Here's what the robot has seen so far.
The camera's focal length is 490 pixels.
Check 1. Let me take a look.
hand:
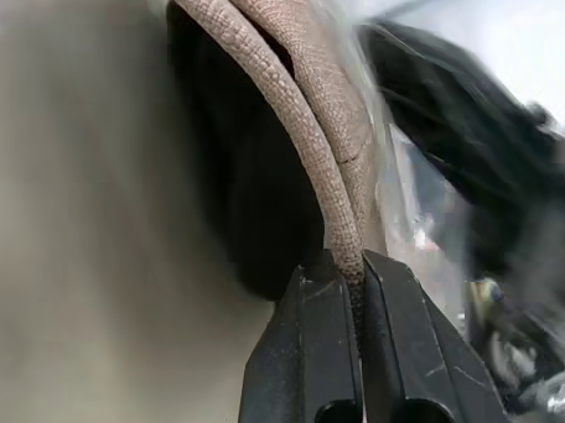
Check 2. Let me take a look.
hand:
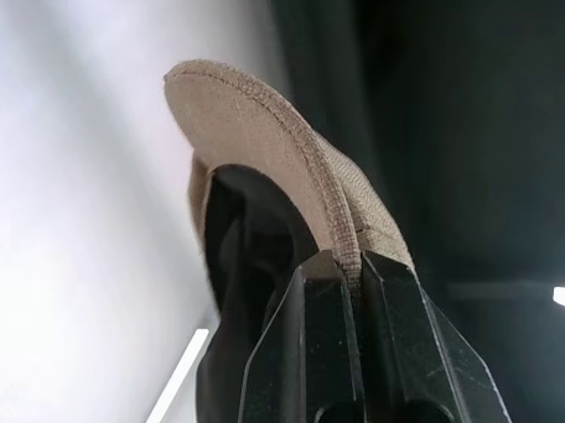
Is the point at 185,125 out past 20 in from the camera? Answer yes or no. no
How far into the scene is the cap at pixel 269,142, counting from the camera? 4.5 in
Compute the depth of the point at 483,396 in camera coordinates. 2.5 in
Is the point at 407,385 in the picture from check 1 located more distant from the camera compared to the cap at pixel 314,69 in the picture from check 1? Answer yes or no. no
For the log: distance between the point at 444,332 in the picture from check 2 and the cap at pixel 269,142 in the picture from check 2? 2.4 in
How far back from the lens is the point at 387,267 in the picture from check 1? 3.3 in
